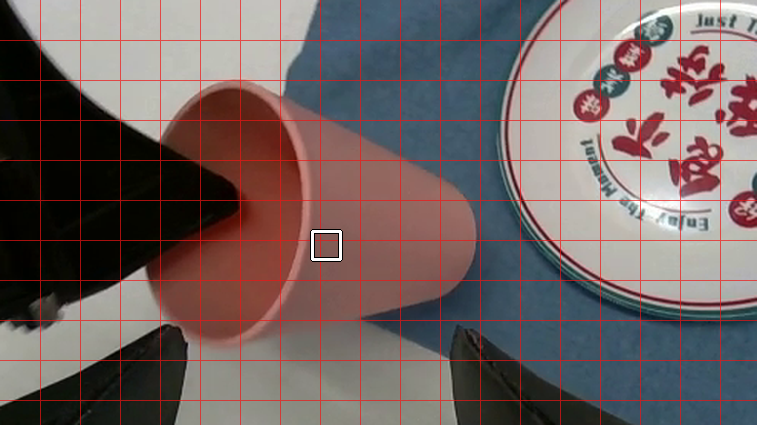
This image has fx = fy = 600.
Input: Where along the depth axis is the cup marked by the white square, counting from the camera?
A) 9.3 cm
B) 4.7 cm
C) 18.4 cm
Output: C
